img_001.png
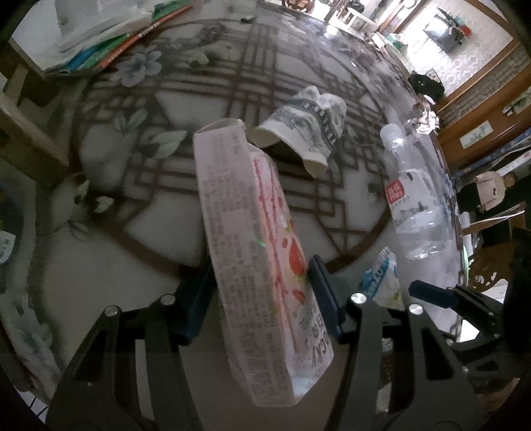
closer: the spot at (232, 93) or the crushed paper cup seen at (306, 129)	The crushed paper cup seen at (306, 129).
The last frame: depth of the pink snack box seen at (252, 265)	3.0 inches.
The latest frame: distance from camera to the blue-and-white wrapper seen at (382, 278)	5.4 inches.
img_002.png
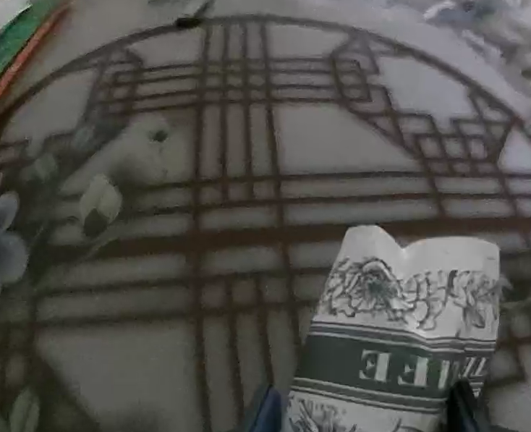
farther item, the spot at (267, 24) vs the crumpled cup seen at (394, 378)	The spot at (267, 24).
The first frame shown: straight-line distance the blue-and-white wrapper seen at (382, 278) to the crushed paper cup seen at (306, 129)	5.3 inches.
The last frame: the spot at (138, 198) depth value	9.2 inches.
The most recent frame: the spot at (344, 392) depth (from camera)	3.7 inches.
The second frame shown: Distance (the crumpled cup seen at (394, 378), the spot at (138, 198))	7.0 inches.
